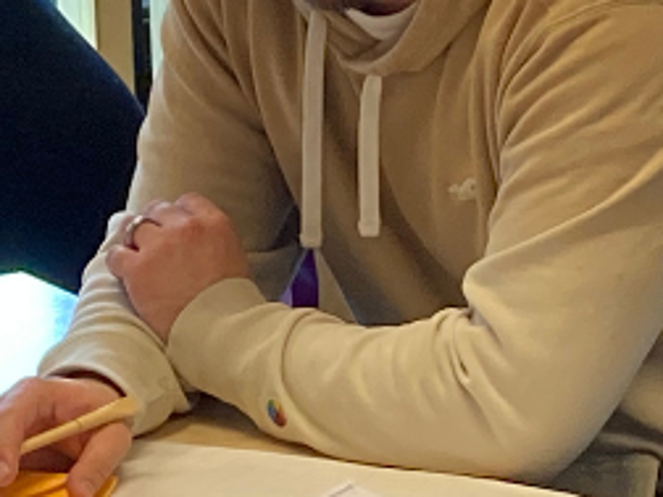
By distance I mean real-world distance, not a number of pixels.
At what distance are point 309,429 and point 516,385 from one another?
15 cm

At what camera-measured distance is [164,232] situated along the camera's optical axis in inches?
65.2

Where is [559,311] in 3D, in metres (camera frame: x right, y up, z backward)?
(0.14, -0.04, -1.44)

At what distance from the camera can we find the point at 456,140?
1.61 m

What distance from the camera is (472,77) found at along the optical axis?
1.57m

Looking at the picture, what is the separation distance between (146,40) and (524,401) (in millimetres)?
2665

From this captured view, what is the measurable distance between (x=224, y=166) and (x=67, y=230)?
68cm

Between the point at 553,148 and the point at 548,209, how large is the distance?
0.04m

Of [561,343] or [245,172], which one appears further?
[245,172]

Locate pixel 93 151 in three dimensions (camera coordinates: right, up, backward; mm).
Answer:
(-252, 103, -2429)

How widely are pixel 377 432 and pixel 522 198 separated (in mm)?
177

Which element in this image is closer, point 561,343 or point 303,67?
point 561,343

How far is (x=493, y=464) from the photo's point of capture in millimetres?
1455

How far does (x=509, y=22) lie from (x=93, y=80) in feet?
3.24

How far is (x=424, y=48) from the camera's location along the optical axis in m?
1.59

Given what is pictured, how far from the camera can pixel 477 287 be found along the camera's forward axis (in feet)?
4.85

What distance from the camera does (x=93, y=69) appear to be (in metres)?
2.45

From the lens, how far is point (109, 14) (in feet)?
13.0

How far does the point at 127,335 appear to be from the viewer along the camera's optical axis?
1.61 meters

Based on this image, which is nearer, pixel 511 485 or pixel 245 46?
pixel 511 485

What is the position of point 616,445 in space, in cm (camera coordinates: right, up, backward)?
(19, -13, -156)
